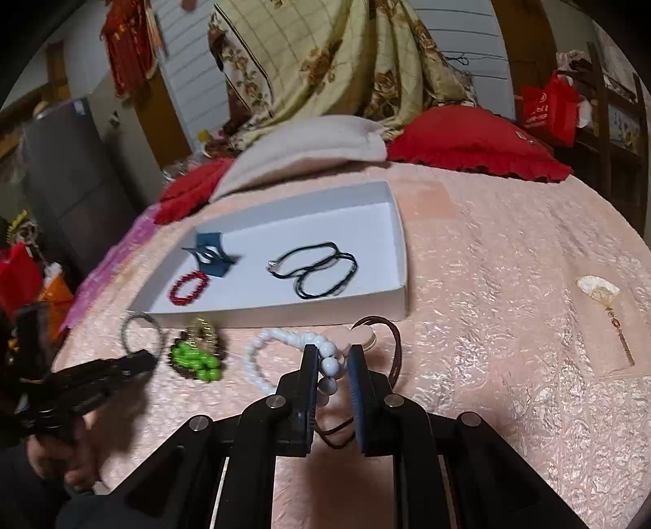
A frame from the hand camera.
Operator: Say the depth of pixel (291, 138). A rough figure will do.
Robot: around 47 centimetres
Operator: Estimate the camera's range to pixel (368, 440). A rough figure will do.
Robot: around 6 centimetres
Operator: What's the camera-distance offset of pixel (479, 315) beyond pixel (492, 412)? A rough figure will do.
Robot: around 5 centimetres
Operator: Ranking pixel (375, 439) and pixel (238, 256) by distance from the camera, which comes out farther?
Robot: pixel (238, 256)
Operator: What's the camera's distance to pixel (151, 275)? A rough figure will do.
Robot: around 31 centimetres
